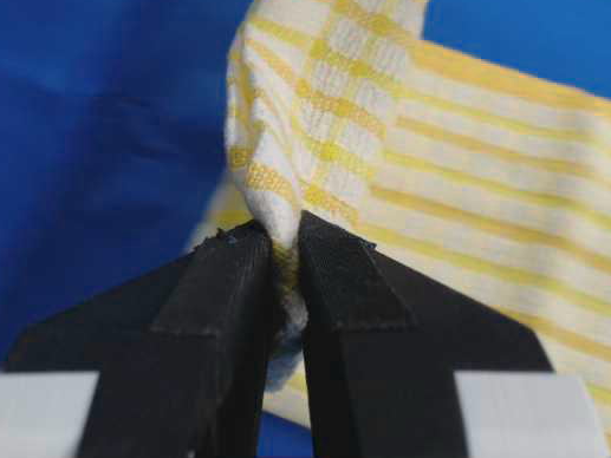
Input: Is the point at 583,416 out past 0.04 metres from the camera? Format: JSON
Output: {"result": true}
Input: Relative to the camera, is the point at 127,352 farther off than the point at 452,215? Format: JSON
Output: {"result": false}
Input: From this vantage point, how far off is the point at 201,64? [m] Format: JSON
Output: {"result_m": 0.244}
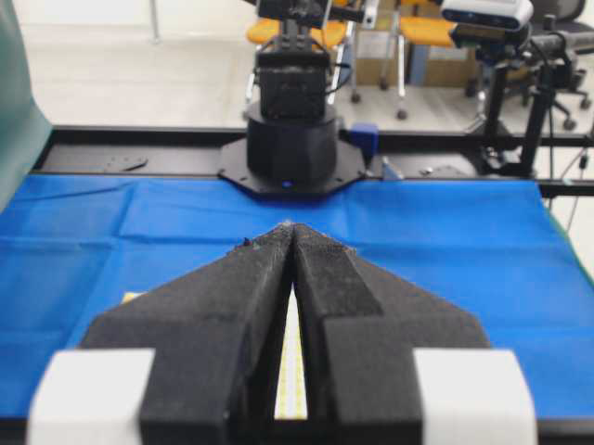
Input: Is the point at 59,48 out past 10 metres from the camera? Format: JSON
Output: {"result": false}
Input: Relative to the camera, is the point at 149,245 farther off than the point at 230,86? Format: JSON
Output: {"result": false}
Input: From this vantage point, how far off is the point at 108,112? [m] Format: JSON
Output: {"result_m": 3.014}
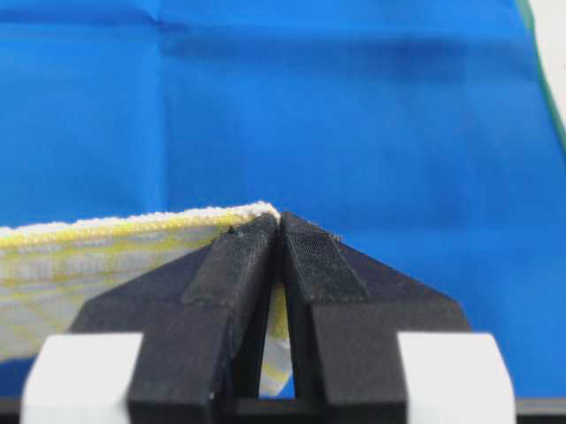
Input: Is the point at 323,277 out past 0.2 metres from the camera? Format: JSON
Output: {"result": false}
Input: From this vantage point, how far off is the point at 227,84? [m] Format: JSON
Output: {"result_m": 0.331}
